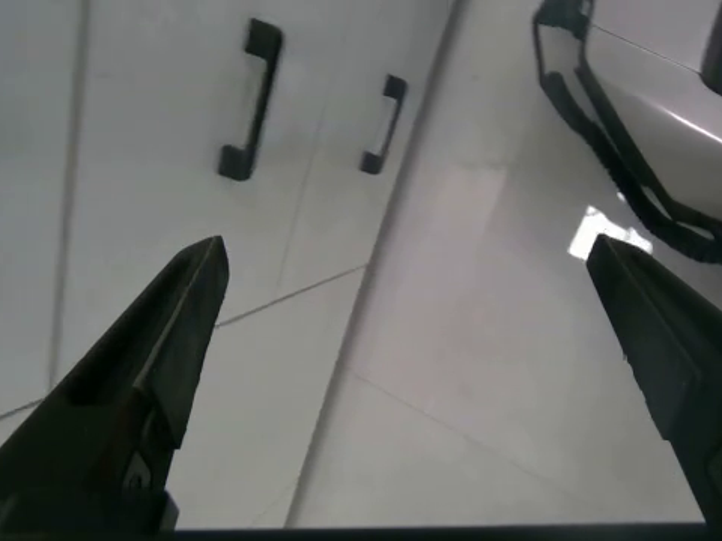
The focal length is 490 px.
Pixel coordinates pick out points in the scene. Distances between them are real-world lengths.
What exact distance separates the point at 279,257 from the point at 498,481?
0.54 m

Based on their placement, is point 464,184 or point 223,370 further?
point 464,184

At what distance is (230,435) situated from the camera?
0.52 metres

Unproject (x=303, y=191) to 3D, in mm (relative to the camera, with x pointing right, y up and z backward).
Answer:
(-53, 71, -449)

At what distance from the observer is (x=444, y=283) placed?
2.439 feet

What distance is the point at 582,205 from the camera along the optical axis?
0.65m

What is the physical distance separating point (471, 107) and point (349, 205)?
0.873 ft

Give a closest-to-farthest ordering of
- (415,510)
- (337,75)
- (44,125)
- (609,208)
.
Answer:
1. (44,125)
2. (337,75)
3. (609,208)
4. (415,510)

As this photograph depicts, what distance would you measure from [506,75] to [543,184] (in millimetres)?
155

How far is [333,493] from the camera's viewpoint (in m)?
0.89

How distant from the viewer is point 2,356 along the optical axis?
24.7cm

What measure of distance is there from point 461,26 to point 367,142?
0.28 m

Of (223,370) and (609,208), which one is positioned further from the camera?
(609,208)

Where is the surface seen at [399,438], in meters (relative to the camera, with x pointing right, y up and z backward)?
(0.064, -0.282, -0.818)

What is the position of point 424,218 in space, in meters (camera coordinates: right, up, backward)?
(0.095, 0.077, -0.740)

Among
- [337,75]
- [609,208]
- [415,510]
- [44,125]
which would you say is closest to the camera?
[44,125]

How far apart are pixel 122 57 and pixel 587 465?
0.75 metres

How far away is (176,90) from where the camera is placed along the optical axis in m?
0.28

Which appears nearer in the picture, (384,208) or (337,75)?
(337,75)

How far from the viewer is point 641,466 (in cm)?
67.3

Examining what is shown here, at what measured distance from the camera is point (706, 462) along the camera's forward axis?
87 millimetres

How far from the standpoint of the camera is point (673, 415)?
9.6 cm

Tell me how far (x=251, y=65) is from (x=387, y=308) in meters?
0.52
